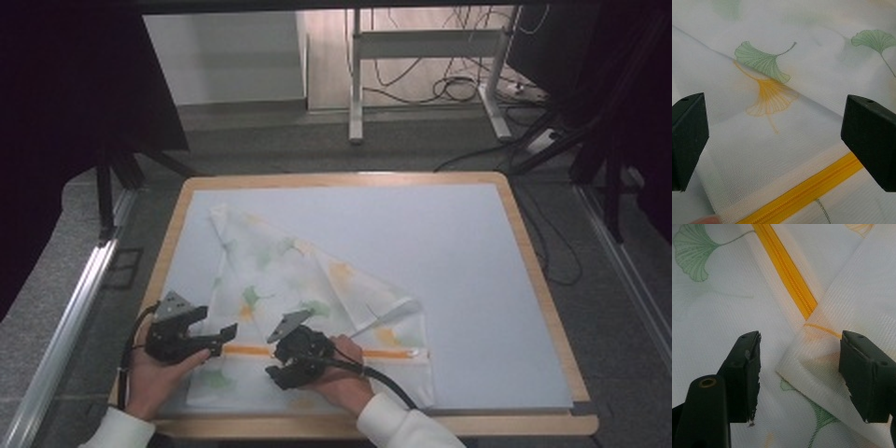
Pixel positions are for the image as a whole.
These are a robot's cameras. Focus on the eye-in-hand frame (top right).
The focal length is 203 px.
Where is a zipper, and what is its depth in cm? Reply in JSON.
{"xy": [806, 191], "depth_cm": 12.4}
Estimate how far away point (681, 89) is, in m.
0.15
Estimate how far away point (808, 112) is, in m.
0.16
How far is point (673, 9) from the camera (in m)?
0.20
